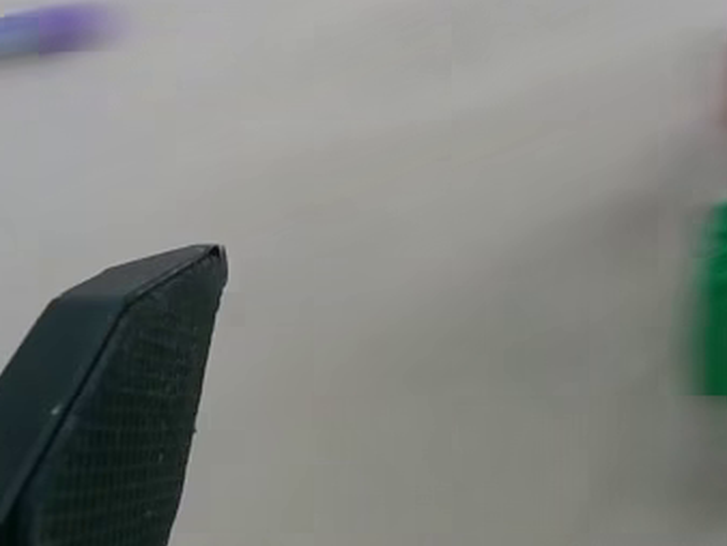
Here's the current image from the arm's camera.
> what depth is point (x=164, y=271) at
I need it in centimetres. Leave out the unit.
8.8
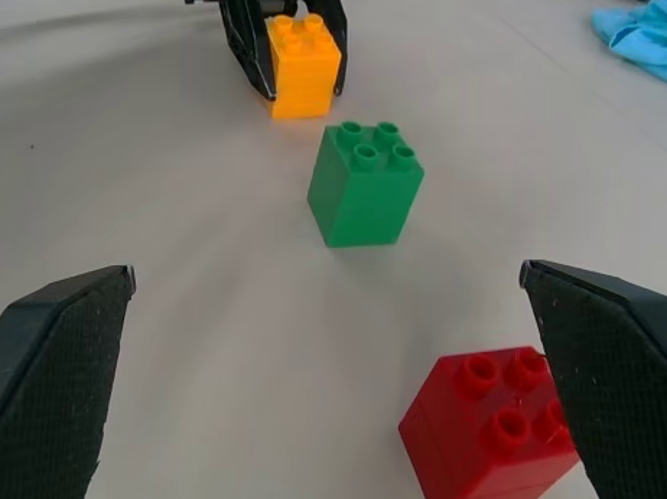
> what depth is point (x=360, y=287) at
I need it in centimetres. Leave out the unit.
22.0
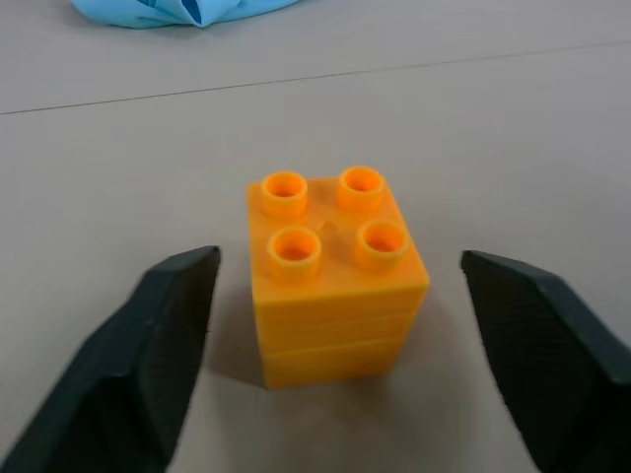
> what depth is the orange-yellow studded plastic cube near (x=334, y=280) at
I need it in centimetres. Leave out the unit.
7.6
